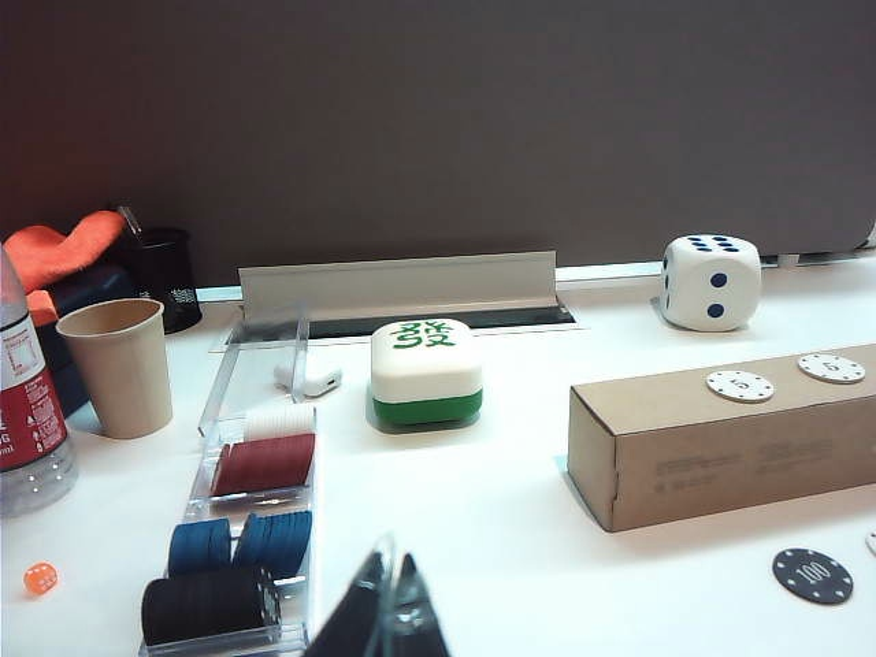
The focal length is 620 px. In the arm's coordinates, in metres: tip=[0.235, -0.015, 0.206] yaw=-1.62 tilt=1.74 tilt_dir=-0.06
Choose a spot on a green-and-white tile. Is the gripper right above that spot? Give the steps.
Green-and-white tile: at (426, 371)
Spot straight below the gripper: below the image
Error right in the image ~ -0.020 m
Error up in the image ~ 0.351 m
Image right, in the arm's axes = (cos(yaw), sin(yaw)) = (cos(-1.62), sin(-1.62)) = (-0.049, -0.999)
Image up, in the arm's axes = (-sin(yaw), cos(yaw)) = (0.999, -0.049)
Move = error right * image right + error up * image up = -0.020 * (-0.049, -0.999) + 0.351 * (0.999, -0.049) = (0.352, 0.003) m
New position = tip + move = (0.235, -0.015) + (0.352, 0.003) = (0.587, -0.012) m
Length of the move = sqrt(0.352**2 + 0.003**2) = 0.352 m
Lined up (within 0.02 m)? 0.352 >= 0.02, so no
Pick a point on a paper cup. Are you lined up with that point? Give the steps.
Paper cup: at (118, 364)
Spot straight below the gripper: below the image
Error right in the image ~ -0.248 m
Error up in the image ~ 0.350 m
Image right, in the arm's axes = (cos(yaw), sin(yaw)) = (cos(-1.62), sin(-1.62)) = (-0.049, -0.999)
Image up, in the arm's axes = (-sin(yaw), cos(yaw)) = (0.999, -0.049)
Move = error right * image right + error up * image up = -0.248 * (-0.049, -0.999) + 0.350 * (0.999, -0.049) = (0.362, 0.231) m
New position = tip + move = (0.235, -0.015) + (0.362, 0.231) = (0.597, 0.216) m
Length of the move = sqrt(0.362**2 + 0.231**2) = 0.429 m
Lined up (within 0.02 m)? 0.429 >= 0.02, so no
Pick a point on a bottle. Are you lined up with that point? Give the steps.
Bottle: at (25, 412)
Spot straight below the gripper: below the image
Error right in the image ~ -0.267 m
Error up in the image ~ 0.273 m
Image right, in the arm's axes = (cos(yaw), sin(yaw)) = (cos(-1.62), sin(-1.62)) = (-0.049, -0.999)
Image up, in the arm's axes = (-sin(yaw), cos(yaw)) = (0.999, -0.049)
Move = error right * image right + error up * image up = -0.267 * (-0.049, -0.999) + 0.273 * (0.999, -0.049) = (0.286, 0.253) m
New position = tip + move = (0.235, -0.015) + (0.286, 0.253) = (0.521, 0.238) m
Length of the move = sqrt(0.286**2 + 0.253**2) = 0.382 m
Lined up (within 0.02 m)? 0.382 >= 0.02, so no
